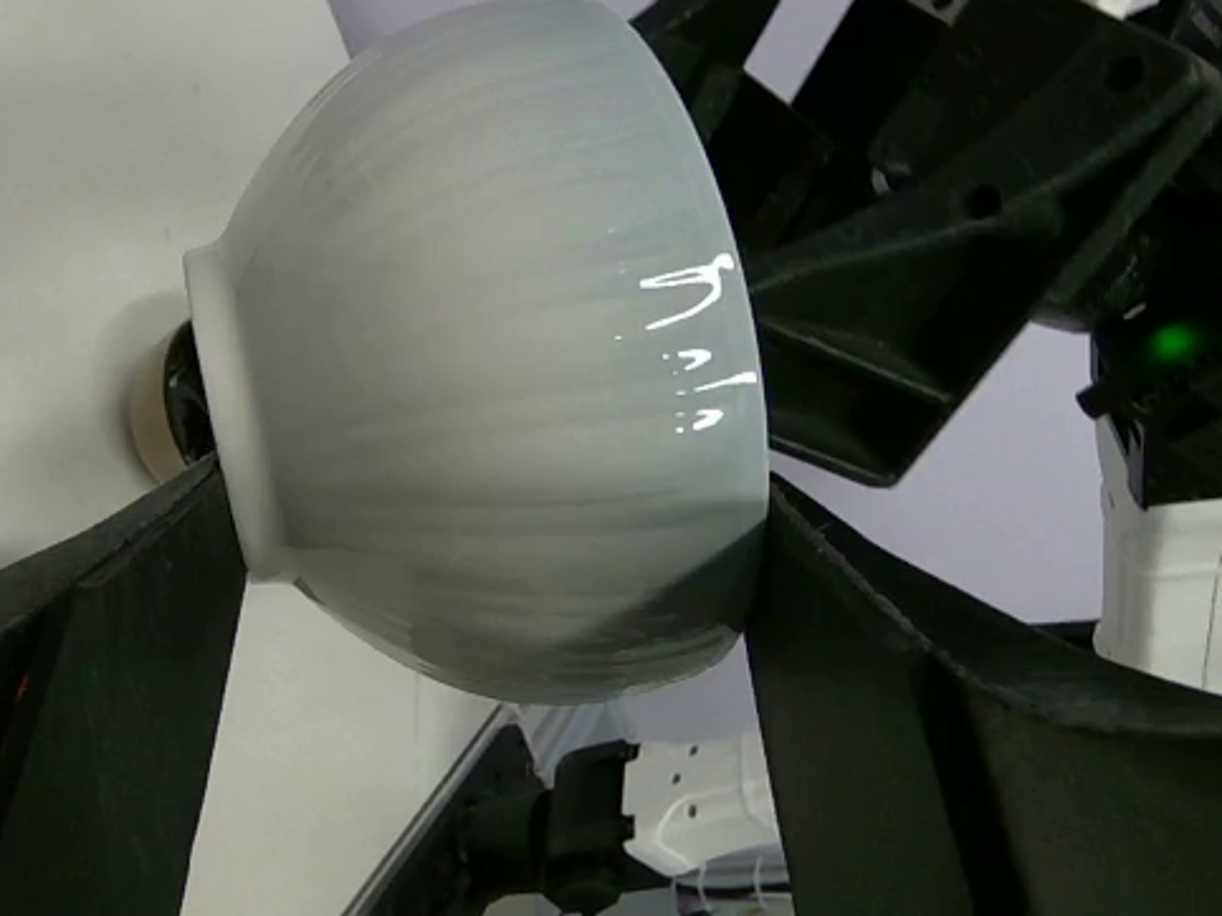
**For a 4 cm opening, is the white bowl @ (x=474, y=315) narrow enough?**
no

